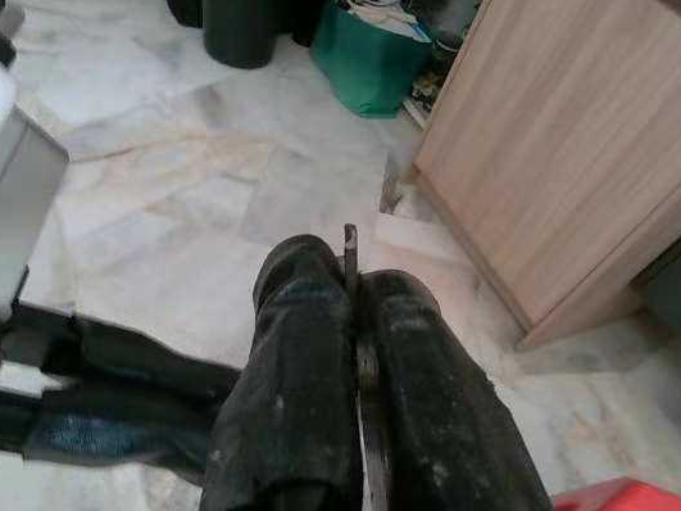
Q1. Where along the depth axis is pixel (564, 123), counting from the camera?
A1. Somewhere near 1.003 m.

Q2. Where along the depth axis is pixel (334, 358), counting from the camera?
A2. Somewhere near 0.063 m.

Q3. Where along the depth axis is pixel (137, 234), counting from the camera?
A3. Somewhere near 1.133 m.

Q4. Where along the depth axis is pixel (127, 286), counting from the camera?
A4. Somewhere near 1.041 m.

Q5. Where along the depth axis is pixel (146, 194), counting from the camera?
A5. Somewhere near 1.219 m.

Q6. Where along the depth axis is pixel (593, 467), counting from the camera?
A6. Somewhere near 1.062 m.

